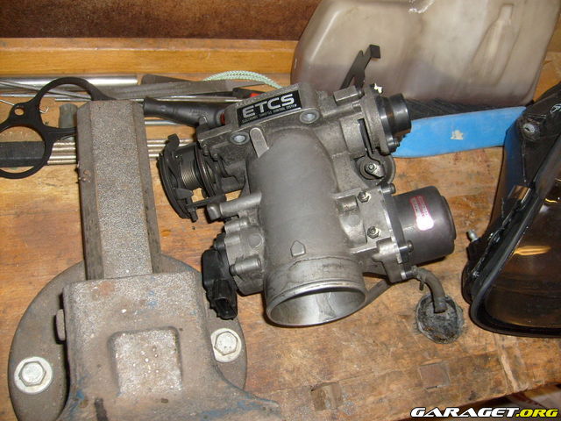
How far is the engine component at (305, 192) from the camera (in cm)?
46.4
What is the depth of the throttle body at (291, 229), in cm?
46.4
